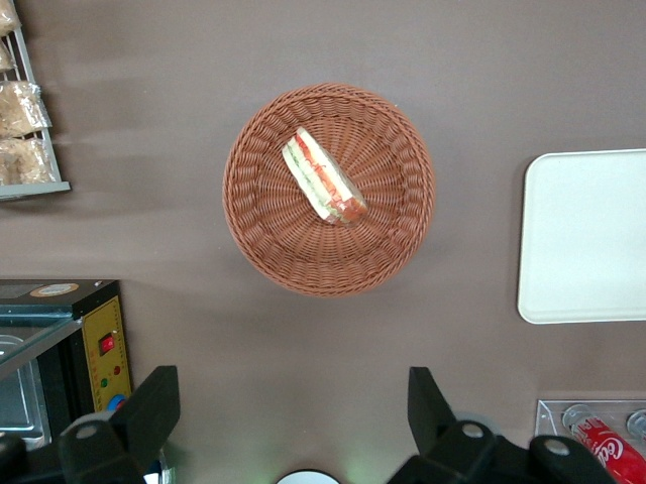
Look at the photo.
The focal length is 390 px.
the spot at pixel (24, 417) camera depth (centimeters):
54.1
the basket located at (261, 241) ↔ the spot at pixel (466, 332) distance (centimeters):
36.0
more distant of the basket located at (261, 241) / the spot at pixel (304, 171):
basket located at (261, 241)
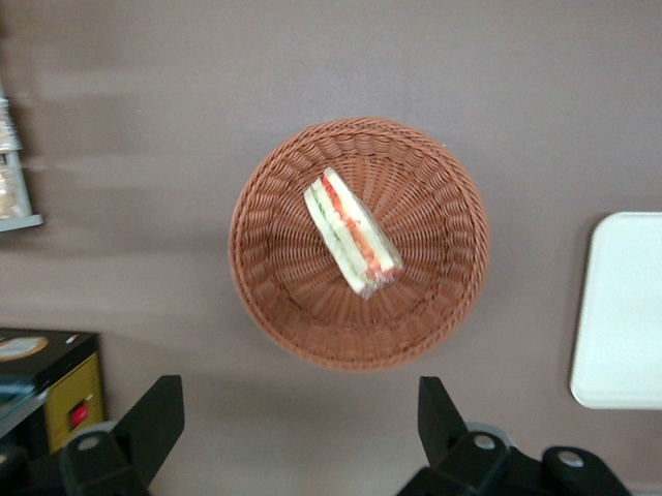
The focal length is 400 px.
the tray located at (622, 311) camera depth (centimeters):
51.5
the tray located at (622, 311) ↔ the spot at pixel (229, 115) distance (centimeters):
55.3
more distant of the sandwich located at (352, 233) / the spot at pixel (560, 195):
spot at pixel (560, 195)
